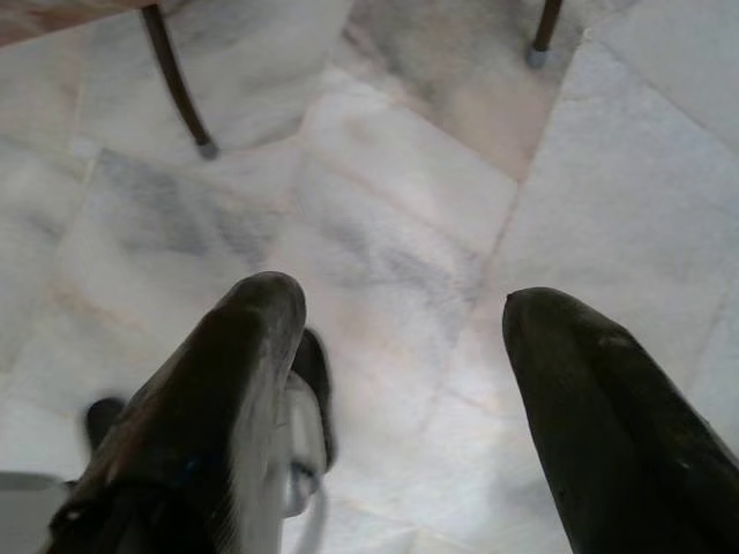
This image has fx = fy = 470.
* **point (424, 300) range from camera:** 64.0 cm
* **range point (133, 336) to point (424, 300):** 40.1 cm
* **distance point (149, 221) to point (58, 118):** 19.0 cm
